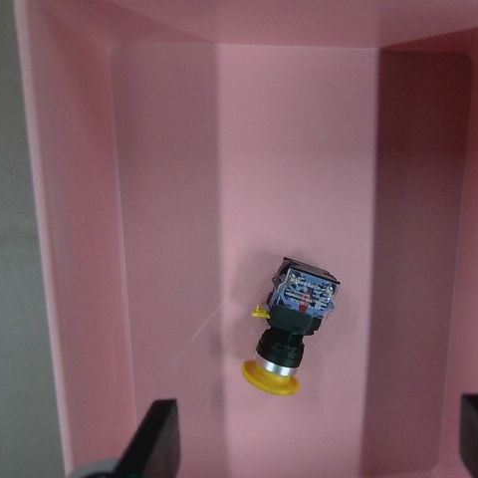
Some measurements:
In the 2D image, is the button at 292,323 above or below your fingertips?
The button at 292,323 appears above the fingertips in the 2D image.
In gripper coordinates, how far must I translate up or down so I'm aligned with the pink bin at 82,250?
Shift 48 millimeters up.
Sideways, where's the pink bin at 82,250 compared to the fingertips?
107 millimeters to the left, more or less.
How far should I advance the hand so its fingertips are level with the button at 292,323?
Around 116 millimeters to go.
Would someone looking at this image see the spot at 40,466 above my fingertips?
No.
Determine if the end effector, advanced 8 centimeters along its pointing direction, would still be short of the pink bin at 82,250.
no
